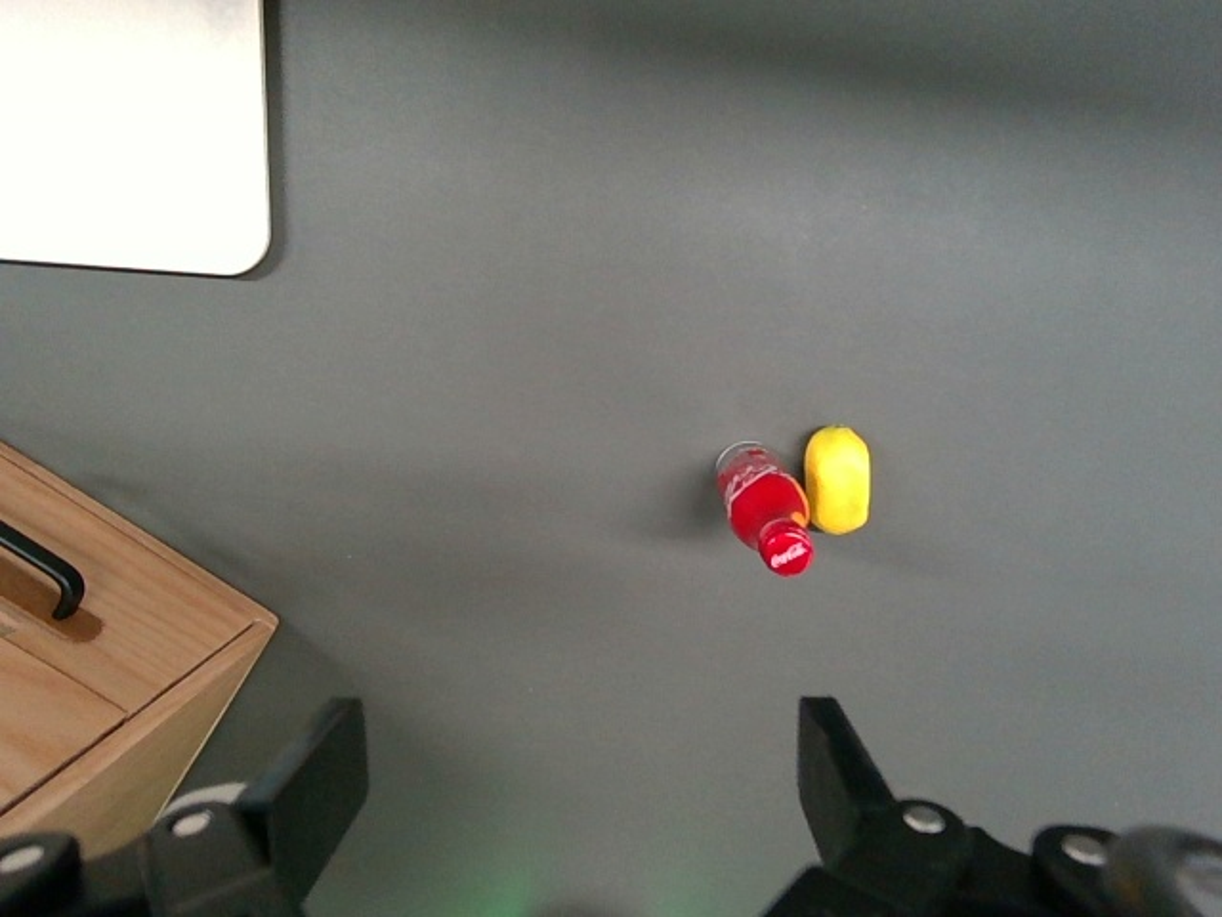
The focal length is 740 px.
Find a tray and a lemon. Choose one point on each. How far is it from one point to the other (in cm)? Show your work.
Tray: at (136, 134), depth ≈ 53.9 cm
Lemon: at (837, 478), depth ≈ 53.6 cm
Offset across the image ≈ 57.5 cm
Depth offset = 53.9 - 53.6 = 0.3 cm
Total distance = sqrt(offset across the image^2 + depth offset^2) = sqrt(57.5^2 + 0.3^2) = 57.5 cm
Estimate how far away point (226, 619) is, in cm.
58.1
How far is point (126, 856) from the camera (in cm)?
10.0
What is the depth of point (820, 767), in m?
0.12
